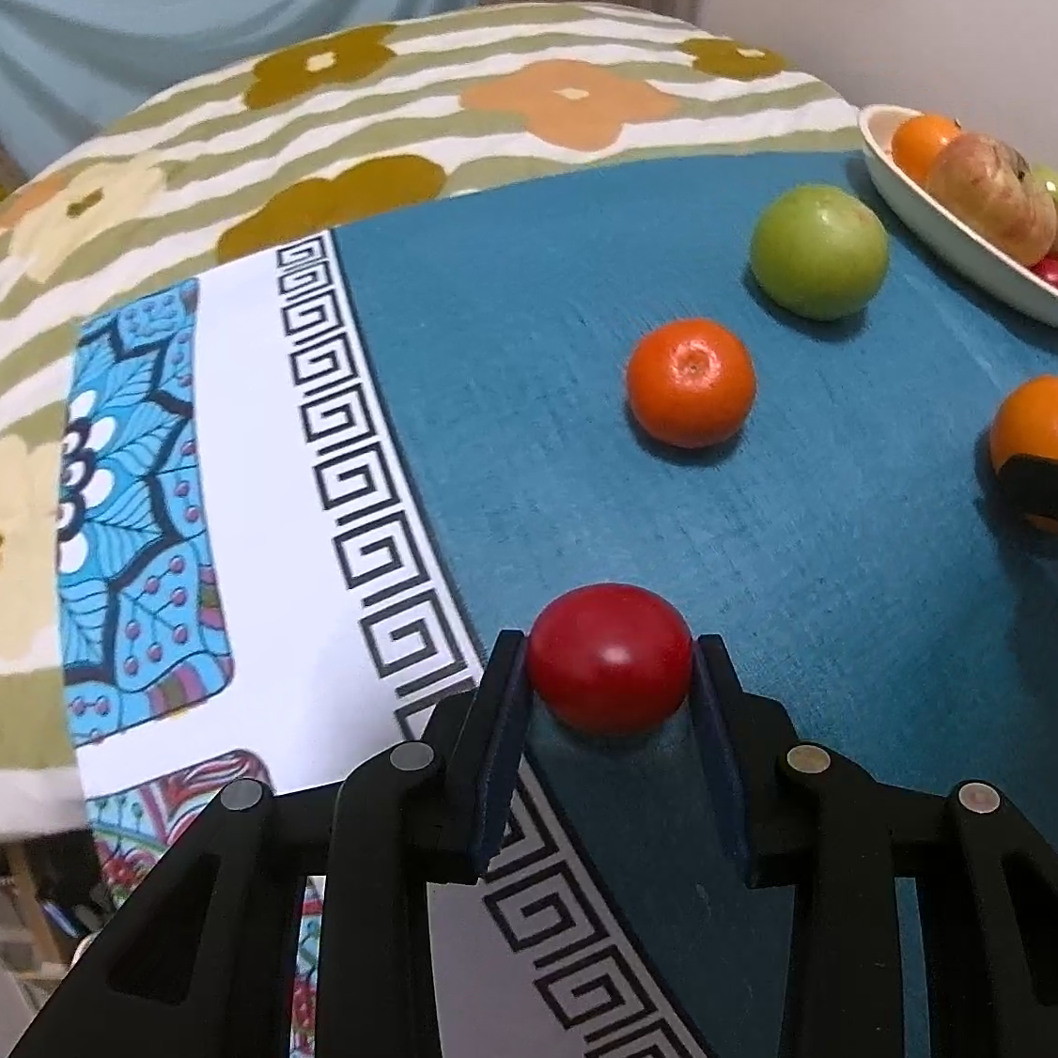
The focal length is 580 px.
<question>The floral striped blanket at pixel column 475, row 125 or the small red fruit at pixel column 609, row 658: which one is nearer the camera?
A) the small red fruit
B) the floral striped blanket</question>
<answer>A) the small red fruit</answer>
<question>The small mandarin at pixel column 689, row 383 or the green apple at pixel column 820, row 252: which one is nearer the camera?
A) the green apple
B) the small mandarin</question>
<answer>B) the small mandarin</answer>
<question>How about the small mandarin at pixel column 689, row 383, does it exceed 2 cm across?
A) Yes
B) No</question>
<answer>A) Yes</answer>
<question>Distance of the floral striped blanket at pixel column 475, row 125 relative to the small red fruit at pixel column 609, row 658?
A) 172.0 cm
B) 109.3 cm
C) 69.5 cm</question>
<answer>C) 69.5 cm</answer>
